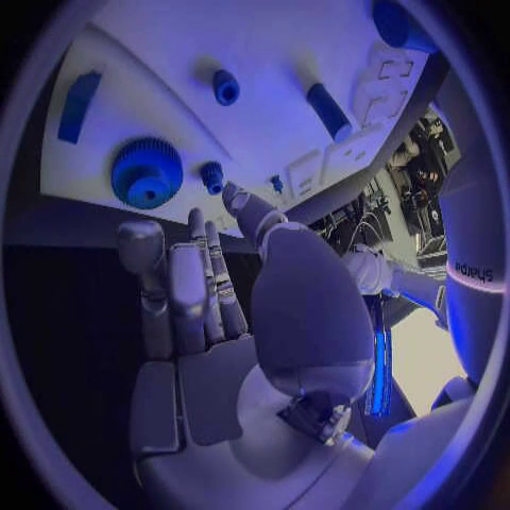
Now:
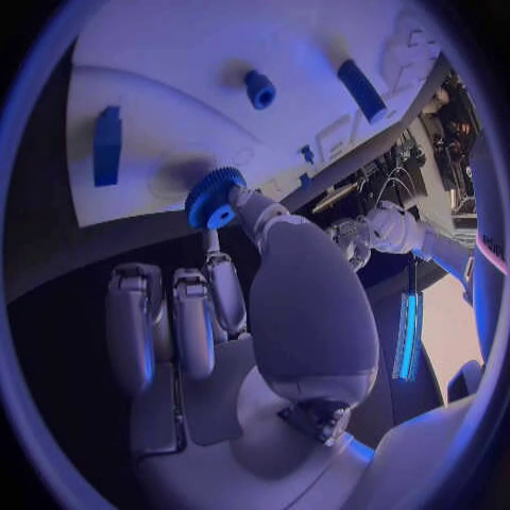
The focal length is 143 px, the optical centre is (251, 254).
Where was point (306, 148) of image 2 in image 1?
[276, 178]
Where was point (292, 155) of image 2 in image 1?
[262, 182]
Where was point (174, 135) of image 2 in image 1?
[142, 122]
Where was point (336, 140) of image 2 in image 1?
[306, 176]
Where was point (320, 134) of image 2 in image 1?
[290, 166]
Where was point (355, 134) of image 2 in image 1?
[324, 174]
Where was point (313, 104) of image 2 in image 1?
[284, 127]
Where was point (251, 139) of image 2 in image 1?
[218, 151]
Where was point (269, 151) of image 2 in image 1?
[237, 171]
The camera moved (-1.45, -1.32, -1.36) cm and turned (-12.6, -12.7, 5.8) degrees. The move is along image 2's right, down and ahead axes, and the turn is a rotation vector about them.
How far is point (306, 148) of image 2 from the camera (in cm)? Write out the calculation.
In image 1: (276, 178)
Lens distortion: too large to triangulate
Depth ≈ 16.8 cm
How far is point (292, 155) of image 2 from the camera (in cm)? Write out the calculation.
In image 1: (262, 182)
Lens distortion: too large to triangulate
Depth ≈ 18.0 cm
